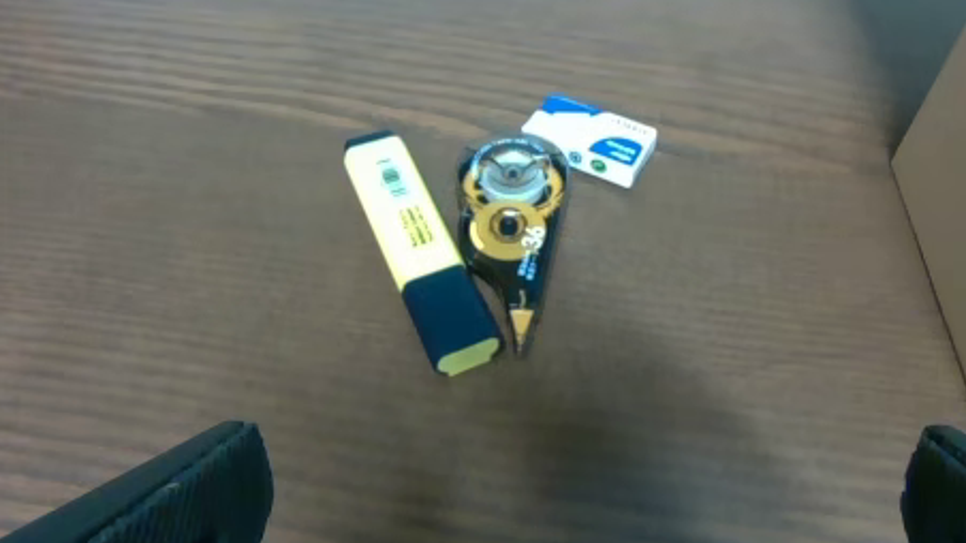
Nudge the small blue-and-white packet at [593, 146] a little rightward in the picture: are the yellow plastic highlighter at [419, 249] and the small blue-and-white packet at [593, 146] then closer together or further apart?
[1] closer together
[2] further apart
2
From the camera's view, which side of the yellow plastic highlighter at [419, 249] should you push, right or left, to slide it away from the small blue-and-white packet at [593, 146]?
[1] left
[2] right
2
